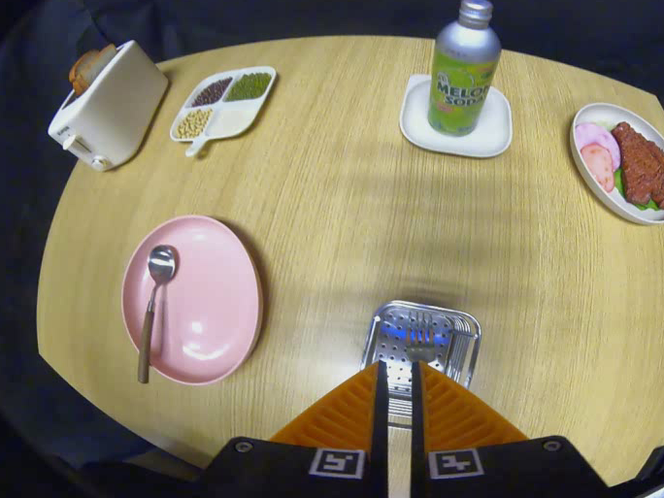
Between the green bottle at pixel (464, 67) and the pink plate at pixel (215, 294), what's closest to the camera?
green bottle
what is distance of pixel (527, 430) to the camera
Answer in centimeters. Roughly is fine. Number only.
22
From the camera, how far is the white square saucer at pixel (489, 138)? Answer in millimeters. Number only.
317
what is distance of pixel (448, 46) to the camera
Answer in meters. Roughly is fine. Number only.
0.20
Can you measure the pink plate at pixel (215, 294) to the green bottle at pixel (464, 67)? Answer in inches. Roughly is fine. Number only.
14
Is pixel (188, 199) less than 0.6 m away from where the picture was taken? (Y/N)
Y
